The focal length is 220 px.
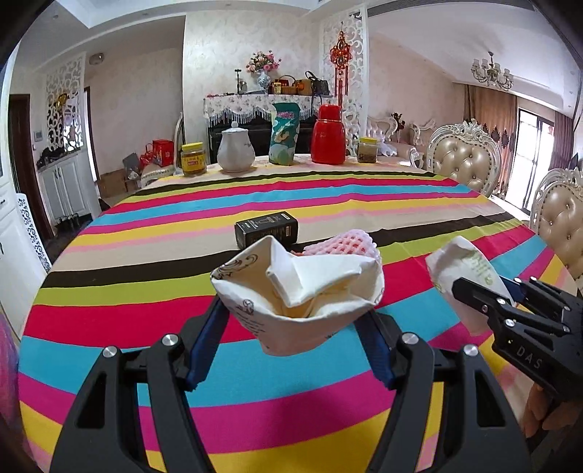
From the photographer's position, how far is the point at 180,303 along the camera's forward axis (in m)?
0.23

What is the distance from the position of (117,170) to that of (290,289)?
4.17 m

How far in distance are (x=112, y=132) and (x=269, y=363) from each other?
423.1cm

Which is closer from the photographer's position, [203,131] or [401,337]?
[401,337]

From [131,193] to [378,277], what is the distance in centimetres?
402.7

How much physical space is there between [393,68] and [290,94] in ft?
7.22

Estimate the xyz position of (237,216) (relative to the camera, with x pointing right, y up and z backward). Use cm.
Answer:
(-10.0, 4.3, -41.8)

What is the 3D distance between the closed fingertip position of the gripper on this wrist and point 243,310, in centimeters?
4.7

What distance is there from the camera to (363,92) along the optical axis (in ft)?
6.40

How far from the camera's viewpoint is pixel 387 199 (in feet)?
1.69

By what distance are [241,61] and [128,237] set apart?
270.2 cm

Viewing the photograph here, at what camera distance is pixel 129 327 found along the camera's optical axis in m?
0.19

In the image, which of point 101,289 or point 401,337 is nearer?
point 401,337

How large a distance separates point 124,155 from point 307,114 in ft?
10.03

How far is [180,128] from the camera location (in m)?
2.21

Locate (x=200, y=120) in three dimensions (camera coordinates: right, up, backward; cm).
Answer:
(-104.7, 137.9, -219.3)

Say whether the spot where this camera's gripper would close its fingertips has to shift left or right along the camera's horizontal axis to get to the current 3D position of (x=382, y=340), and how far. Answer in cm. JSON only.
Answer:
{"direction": "right", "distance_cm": 3.6}

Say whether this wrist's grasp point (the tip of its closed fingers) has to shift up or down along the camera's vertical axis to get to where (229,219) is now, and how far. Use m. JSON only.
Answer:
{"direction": "up", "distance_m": 0.073}

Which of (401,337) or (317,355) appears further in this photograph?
(317,355)

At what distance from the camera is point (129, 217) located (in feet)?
1.39

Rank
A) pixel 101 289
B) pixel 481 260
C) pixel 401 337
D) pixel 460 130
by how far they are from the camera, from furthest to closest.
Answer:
pixel 460 130 > pixel 101 289 > pixel 481 260 > pixel 401 337

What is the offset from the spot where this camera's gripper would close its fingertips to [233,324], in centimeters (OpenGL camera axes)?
(-5.7, -5.2, -8.1)

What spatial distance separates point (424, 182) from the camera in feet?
2.26

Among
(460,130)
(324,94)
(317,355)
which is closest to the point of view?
(317,355)

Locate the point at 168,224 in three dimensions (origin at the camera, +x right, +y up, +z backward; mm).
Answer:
(-236, 29, -391)

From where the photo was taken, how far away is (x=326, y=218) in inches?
16.25

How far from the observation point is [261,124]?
7.312 ft
